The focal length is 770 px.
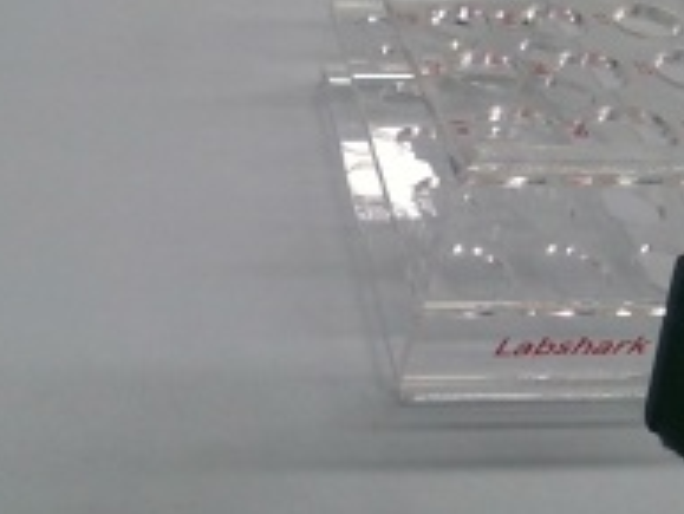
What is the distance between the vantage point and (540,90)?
0.179 m

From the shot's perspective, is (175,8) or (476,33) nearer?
(476,33)

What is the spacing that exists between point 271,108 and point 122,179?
0.069m

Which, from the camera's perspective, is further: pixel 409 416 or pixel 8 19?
pixel 8 19

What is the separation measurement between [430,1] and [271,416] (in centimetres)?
11.5

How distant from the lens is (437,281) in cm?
17.5

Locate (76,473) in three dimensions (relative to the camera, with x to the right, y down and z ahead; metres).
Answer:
(-0.060, 0.049, 0.167)

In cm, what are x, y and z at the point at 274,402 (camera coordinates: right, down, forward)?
(-1.7, 3.6, 19.1)

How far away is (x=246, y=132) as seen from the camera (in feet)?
0.905

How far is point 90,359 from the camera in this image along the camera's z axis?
192mm

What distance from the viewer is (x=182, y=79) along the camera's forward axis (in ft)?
0.979

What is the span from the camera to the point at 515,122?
0.551 feet

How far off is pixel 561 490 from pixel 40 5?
0.292 m

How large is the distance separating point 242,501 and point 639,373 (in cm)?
10.3

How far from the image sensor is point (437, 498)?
0.585 feet

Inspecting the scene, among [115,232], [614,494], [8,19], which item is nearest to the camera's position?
[614,494]

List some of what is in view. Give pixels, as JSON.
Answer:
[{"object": "clear plastic rack", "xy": [547, 132]}]

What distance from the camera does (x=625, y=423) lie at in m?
0.202
